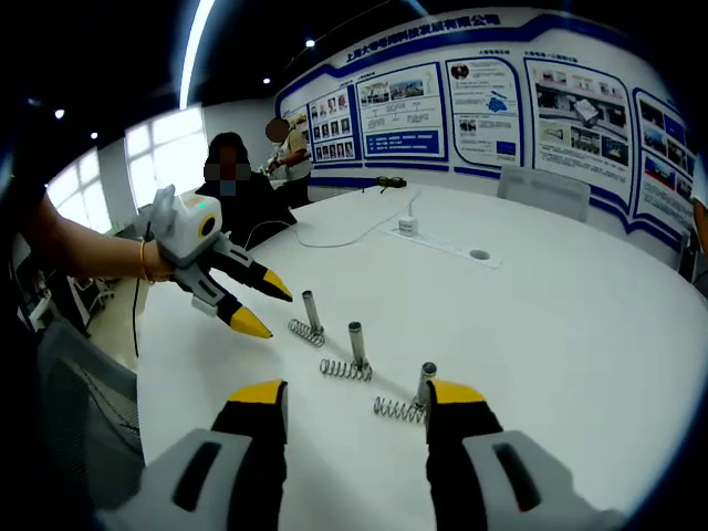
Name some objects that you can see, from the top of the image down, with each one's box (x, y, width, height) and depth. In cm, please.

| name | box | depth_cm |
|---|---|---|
| white power adapter | [398, 216, 20, 21] | 48.4 |
| metal cylindrical pin | [302, 290, 22, 45] | 27.1 |
| metal spring | [288, 319, 37, 28] | 27.7 |
| metal cylindrical pin | [348, 322, 20, 47] | 19.6 |
| metal spring | [320, 358, 53, 24] | 22.7 |
| metal cylindrical pin | [414, 362, 23, 45] | 14.9 |
| metal spring | [374, 397, 52, 27] | 17.6 |

